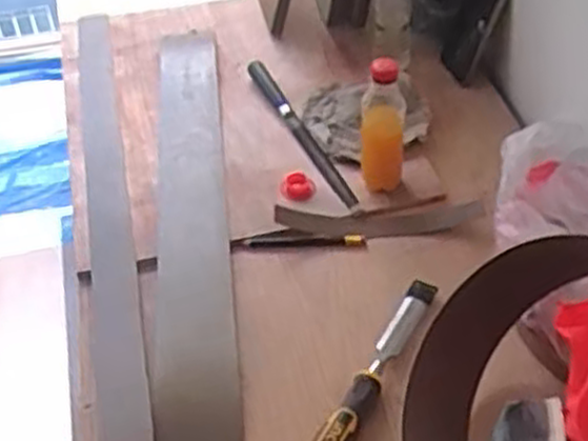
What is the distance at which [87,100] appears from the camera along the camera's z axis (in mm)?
1202

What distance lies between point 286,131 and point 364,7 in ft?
0.836

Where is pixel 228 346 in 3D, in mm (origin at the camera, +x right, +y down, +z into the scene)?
(-70, 136, 920)

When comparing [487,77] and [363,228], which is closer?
[363,228]

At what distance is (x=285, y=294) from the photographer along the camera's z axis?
0.956 m

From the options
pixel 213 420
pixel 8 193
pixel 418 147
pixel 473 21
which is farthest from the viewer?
pixel 8 193

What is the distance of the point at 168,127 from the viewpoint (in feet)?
3.769

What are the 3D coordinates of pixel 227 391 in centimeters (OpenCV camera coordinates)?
(-6.8, 17.6, 88.2)

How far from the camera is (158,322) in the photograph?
3.093 ft

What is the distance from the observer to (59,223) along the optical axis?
199.6 cm

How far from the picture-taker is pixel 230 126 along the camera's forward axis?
47.69 inches

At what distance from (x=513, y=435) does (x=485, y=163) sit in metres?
0.439

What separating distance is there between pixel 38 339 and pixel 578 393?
1.459 metres

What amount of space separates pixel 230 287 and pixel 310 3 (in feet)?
1.700

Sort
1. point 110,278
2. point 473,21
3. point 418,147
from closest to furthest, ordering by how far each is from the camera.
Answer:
1. point 110,278
2. point 418,147
3. point 473,21

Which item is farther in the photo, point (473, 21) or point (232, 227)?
point (473, 21)

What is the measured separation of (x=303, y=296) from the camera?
0.952 meters

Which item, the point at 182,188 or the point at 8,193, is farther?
the point at 8,193

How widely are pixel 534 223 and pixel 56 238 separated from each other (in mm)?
1385

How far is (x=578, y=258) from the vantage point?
79.7 centimetres

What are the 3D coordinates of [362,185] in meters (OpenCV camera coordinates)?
(0.085, -0.043, 1.042)

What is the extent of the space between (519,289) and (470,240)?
0.479 feet

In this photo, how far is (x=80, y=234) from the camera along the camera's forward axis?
1.055m
